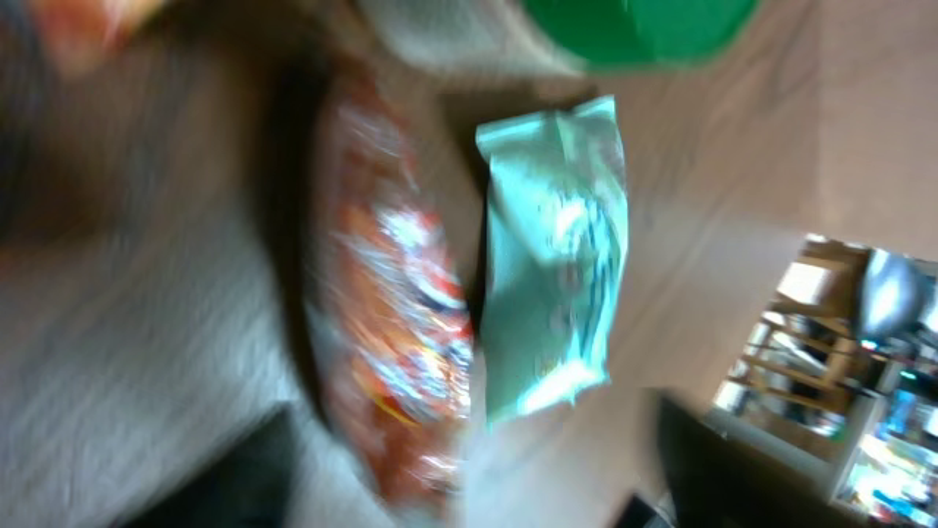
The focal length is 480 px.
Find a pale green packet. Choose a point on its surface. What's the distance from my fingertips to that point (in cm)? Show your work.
Where the fingertips would meet: at (463, 436), depth ≈ 9.5 cm
Pale green packet: at (551, 151), depth ≈ 16.6 cm
Ahead = object depth - fingertip depth = 16.6 - 9.5 = 7.1 cm
Right of the fingertips ≈ 3.1 cm
Down from the fingertips ≈ -7.3 cm
Straight-line distance = √(ahead² + right² + down²) = √(7.1² + 3.1² + (-7.3)²) = 10.6 cm
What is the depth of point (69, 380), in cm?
11.5
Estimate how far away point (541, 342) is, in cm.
17.7
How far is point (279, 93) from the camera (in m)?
0.126
